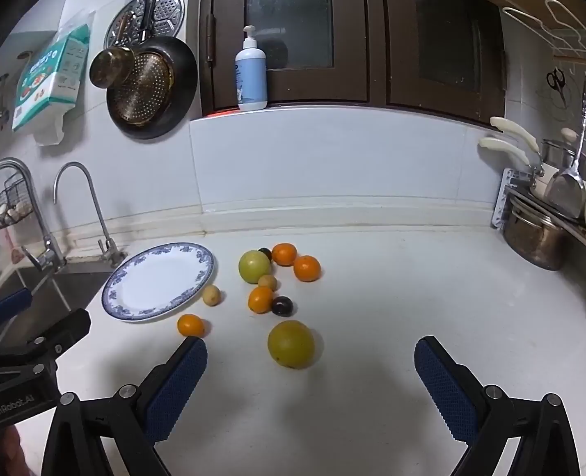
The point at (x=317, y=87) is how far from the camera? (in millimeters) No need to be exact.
about 474 mm
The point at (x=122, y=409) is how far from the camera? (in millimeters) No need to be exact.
about 51 mm
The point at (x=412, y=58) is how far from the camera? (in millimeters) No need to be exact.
about 419 mm
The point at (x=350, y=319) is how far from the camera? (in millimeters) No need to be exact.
about 302 mm
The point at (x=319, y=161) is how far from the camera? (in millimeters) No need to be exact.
about 489 mm
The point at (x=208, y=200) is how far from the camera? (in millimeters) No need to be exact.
about 530 mm
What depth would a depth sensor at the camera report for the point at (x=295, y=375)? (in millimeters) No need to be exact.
about 236 mm
